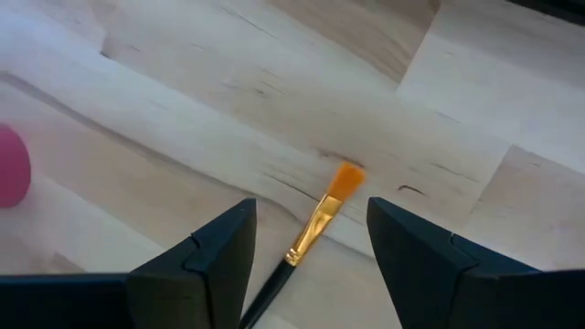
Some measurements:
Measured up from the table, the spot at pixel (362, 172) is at 0 mm.
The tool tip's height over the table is 42 mm.
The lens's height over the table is 148 mm.
